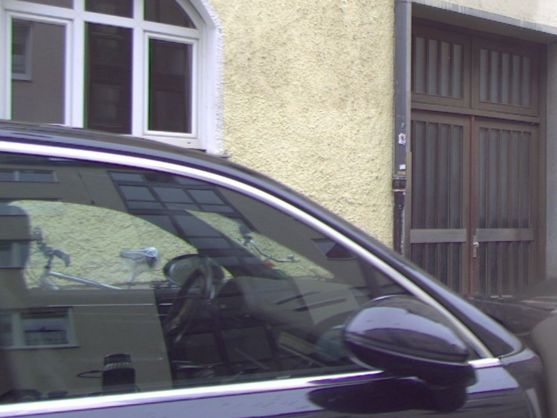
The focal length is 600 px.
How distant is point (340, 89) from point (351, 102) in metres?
0.17

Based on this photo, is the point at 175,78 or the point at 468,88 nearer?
the point at 468,88

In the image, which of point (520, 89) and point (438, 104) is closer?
point (438, 104)

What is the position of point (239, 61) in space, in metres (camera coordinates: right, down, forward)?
(-0.33, -1.28, 5.53)

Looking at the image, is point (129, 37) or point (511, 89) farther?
point (511, 89)

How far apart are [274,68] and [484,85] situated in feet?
10.1

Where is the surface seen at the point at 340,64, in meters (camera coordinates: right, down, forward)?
(0.63, -1.38, 5.98)

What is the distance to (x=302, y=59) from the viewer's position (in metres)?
5.79

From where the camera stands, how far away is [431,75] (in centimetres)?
684

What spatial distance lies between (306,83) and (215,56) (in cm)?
90

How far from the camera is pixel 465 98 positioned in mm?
7088

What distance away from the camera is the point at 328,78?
5.89 meters

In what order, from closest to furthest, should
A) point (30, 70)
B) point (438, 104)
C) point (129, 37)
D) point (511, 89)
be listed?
point (129, 37)
point (438, 104)
point (511, 89)
point (30, 70)

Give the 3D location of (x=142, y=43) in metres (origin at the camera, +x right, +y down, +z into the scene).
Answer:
(-1.14, -1.37, 5.43)

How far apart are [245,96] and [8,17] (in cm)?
193

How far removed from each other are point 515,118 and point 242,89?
388 centimetres

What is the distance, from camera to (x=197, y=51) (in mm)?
5639

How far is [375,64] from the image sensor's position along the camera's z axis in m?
6.10

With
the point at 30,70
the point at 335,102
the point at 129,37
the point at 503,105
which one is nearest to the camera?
the point at 129,37

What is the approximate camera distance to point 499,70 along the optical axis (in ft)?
26.5

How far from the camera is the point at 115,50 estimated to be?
10.8m

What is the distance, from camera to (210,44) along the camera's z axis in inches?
218

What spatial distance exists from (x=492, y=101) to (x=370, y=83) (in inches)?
83.6
